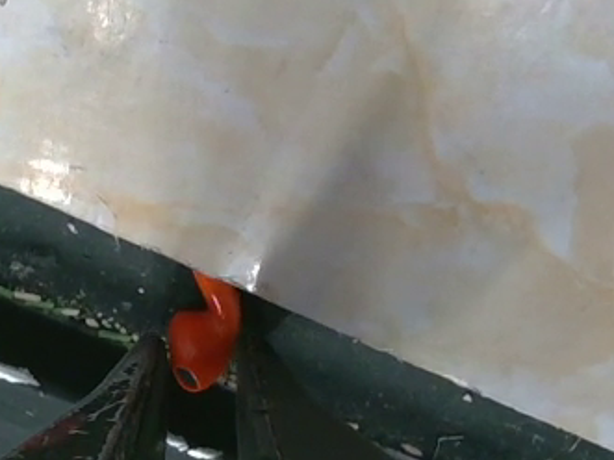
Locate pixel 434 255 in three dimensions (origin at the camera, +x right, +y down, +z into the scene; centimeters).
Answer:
(2.0, 0.4, 11.7)

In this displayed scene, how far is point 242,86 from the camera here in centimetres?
10.1

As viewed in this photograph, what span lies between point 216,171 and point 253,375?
1.32 inches

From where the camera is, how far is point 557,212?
11.1 centimetres

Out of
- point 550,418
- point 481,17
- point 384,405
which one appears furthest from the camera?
point 384,405

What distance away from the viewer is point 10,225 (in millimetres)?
138

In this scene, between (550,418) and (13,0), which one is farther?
(550,418)

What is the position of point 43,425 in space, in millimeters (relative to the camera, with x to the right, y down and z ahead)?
(-55, 41, 145)

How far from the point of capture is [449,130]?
0.340 feet

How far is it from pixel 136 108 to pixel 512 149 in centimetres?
5.3

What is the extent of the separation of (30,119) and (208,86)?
0.03 meters

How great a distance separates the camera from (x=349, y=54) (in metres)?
0.10

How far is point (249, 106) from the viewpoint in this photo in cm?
10.3

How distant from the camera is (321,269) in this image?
12.0cm

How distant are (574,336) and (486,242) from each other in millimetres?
25

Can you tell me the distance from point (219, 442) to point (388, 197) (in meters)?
0.07

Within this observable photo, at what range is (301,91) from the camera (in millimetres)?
101

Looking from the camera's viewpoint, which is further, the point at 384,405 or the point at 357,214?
the point at 384,405

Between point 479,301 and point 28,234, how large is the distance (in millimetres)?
85

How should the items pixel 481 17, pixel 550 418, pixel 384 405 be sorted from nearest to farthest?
pixel 481 17
pixel 550 418
pixel 384 405

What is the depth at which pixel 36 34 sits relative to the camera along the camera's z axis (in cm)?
9.7

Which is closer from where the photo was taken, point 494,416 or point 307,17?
point 307,17

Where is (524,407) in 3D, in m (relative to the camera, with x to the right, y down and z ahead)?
(0.039, 0.032, 0.136)
